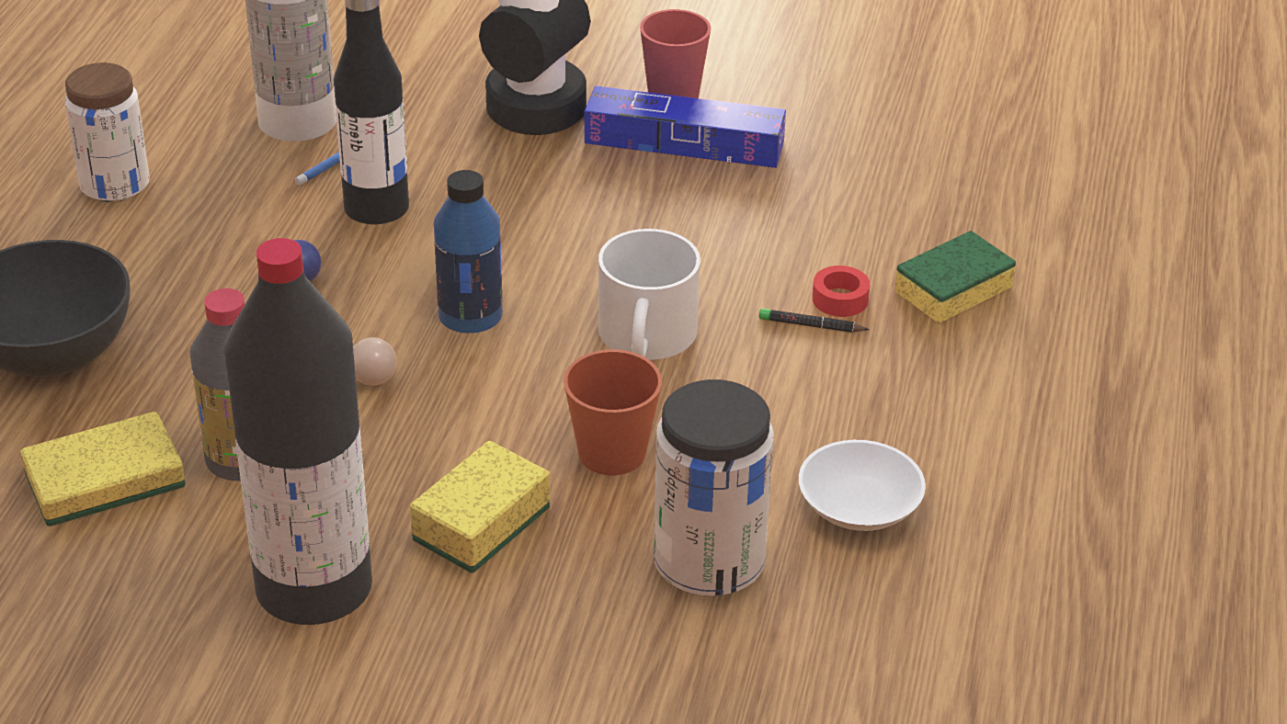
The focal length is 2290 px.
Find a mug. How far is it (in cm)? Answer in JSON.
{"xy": [644, 309], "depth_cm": 188.7}
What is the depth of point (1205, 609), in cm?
172.0
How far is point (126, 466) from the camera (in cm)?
178.8
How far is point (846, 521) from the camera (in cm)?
174.9
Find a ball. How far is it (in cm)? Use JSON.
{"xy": [373, 361], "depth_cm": 188.1}
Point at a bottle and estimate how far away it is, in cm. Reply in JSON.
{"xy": [468, 256], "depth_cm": 191.2}
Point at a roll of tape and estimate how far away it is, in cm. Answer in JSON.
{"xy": [840, 300], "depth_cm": 197.9}
